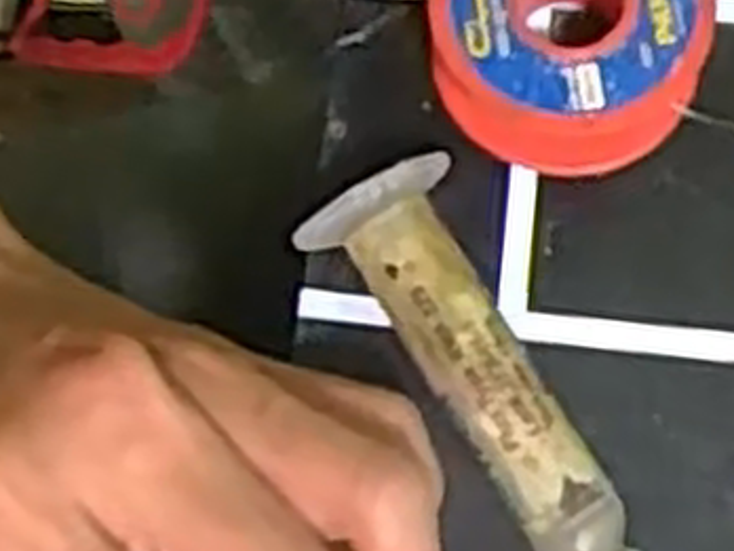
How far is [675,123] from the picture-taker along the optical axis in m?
0.328

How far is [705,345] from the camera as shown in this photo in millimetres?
319

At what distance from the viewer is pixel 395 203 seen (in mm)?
306

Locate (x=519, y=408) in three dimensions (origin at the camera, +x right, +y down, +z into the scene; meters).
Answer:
(0.028, 0.024, 0.298)

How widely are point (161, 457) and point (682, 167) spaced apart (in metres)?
0.123

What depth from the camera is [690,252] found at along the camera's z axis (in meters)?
0.322

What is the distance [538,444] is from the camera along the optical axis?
11.69 inches

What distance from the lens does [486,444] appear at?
0.299 m

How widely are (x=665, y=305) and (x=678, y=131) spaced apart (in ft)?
0.115

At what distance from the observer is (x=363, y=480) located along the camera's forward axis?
0.887 ft

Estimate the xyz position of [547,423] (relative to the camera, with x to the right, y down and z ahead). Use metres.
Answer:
(0.032, 0.026, 0.297)

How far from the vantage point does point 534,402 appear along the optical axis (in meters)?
0.298

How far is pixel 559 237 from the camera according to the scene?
1.068 ft

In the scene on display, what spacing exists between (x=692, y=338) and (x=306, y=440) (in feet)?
0.285

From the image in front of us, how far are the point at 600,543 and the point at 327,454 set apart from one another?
0.056 m

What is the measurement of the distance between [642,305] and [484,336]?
3.8 cm

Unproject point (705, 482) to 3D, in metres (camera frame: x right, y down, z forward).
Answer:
(0.064, 0.039, 0.313)
